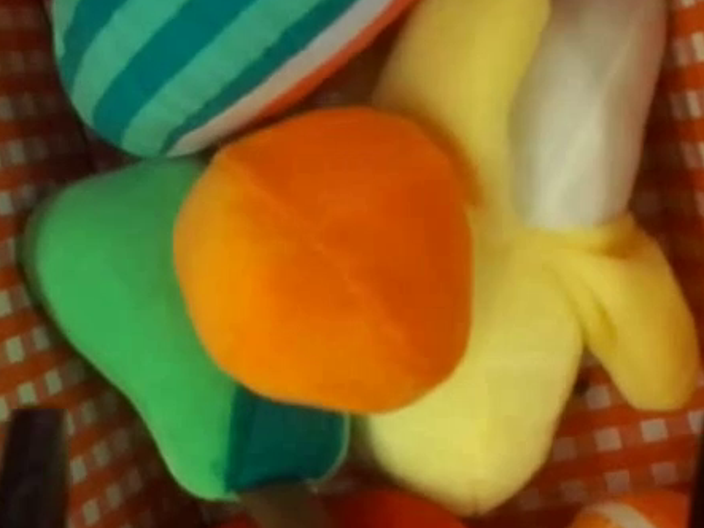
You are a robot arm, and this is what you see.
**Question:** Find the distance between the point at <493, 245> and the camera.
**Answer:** 22.7 cm

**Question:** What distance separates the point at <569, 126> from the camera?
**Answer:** 22.5 cm

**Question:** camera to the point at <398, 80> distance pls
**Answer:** 22.0 cm

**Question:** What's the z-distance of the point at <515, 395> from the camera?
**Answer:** 24.3 cm

